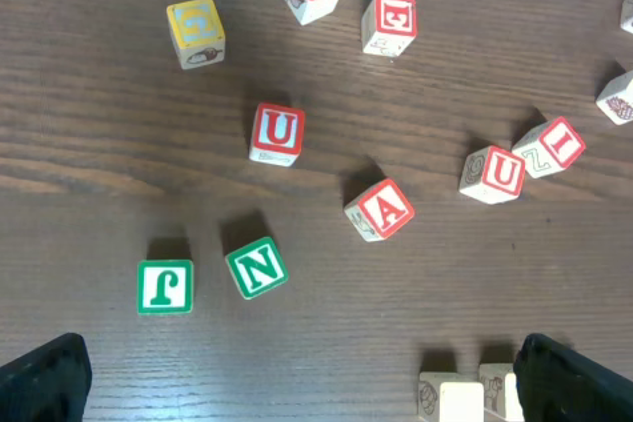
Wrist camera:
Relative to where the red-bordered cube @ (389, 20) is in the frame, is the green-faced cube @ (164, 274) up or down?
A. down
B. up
A.
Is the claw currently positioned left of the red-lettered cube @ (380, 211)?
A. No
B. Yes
B.
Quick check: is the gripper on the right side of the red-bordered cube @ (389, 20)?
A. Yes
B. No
B.
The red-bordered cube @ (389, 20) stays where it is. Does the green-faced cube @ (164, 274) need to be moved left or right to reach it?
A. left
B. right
B.
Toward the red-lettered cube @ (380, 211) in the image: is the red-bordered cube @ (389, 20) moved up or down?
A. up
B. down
B.
